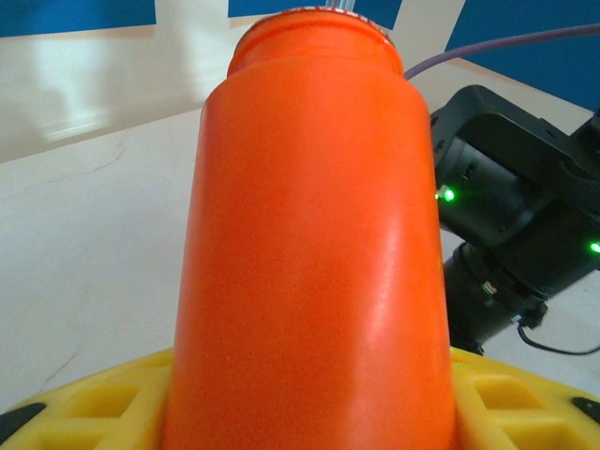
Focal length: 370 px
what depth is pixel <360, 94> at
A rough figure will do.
Approximately 0.07 meters.
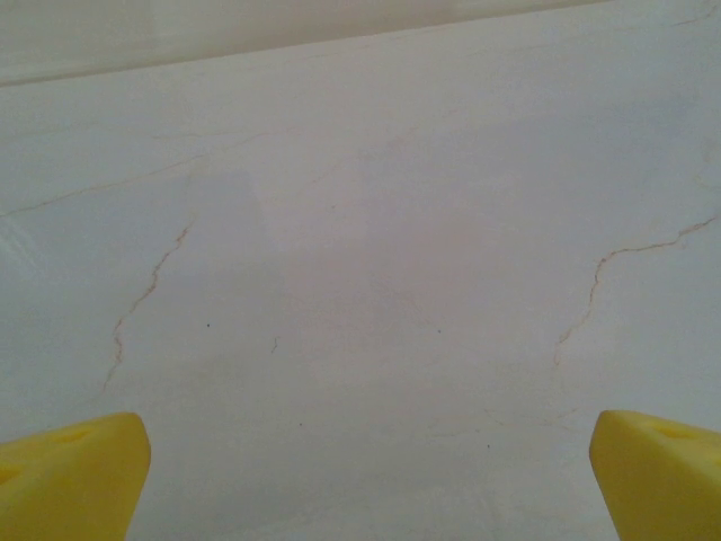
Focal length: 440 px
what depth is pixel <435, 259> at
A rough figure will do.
Approximately 0.21 meters.
